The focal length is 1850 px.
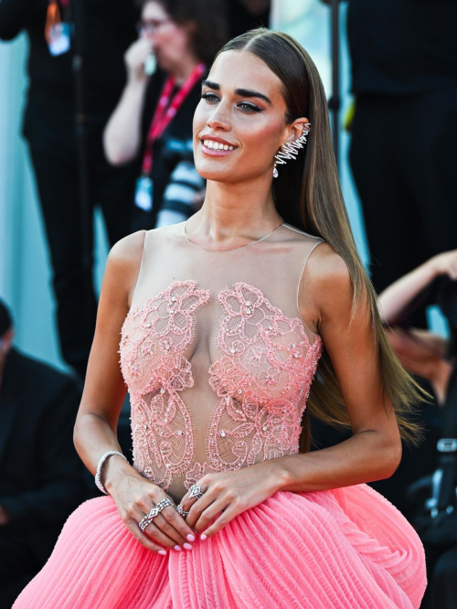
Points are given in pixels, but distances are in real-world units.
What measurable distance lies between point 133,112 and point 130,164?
1.25 ft

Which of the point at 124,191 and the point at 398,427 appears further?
the point at 124,191

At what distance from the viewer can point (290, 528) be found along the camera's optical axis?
4031mm

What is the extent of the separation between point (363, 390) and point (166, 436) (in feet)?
1.64

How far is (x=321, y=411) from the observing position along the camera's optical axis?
188 inches

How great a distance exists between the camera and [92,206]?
981cm

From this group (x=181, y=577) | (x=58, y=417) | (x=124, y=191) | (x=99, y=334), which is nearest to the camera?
(x=181, y=577)

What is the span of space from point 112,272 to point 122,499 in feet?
2.39

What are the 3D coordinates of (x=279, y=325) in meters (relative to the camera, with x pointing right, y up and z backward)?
(0.12, -0.05, -4.23)

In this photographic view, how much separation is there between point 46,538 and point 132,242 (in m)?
3.54

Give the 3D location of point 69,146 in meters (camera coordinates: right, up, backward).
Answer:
(-0.87, 0.86, -10.14)

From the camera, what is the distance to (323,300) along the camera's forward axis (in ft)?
14.1

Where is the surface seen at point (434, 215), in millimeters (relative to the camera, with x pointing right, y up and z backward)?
(881, 381, -7921)

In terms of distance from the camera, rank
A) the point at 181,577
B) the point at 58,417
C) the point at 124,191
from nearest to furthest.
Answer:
the point at 181,577, the point at 58,417, the point at 124,191

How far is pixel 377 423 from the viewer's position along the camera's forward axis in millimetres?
4437

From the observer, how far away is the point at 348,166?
28.3 ft

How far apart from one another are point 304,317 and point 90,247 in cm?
550

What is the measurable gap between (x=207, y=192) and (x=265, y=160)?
22cm

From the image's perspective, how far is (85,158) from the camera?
31.6ft

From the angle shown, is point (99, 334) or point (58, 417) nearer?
point (99, 334)

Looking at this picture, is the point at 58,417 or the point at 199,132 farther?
the point at 58,417

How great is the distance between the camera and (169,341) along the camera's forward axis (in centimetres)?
423

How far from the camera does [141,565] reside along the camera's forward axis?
4161 millimetres
